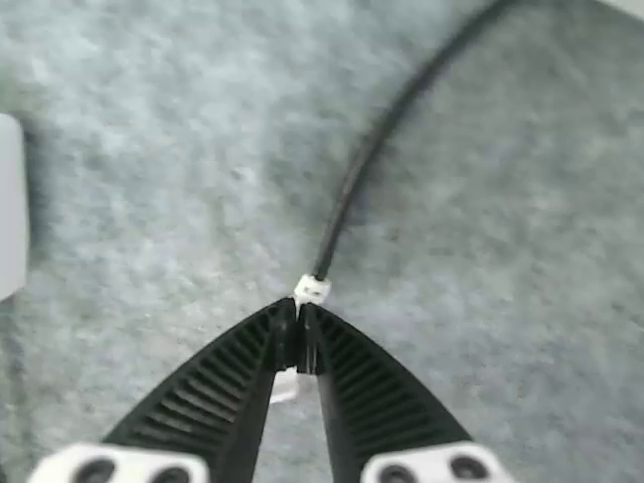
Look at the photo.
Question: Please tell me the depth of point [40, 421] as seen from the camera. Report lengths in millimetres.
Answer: About 162 millimetres.

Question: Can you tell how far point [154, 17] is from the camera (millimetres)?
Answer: I'd say 116 millimetres.

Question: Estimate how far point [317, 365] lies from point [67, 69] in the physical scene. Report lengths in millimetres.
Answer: The distance is about 103 millimetres.

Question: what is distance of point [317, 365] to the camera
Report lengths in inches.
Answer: That's 4 inches.

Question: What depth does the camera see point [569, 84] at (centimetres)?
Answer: Depth: 12 centimetres.

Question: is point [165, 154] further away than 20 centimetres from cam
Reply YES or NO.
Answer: NO

